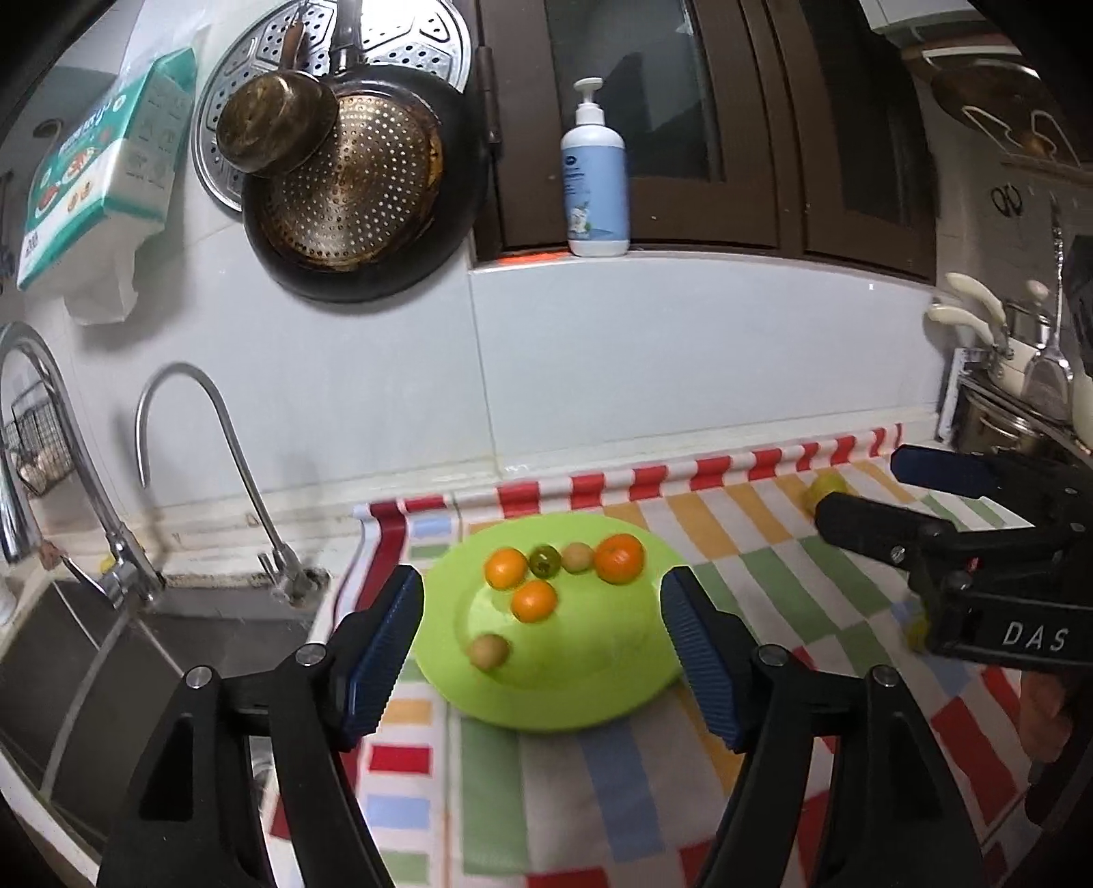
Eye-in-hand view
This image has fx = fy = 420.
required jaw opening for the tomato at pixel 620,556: 4.1 cm.
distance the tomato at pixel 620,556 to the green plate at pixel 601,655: 8.1 cm.
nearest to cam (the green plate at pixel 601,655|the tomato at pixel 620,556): The green plate.
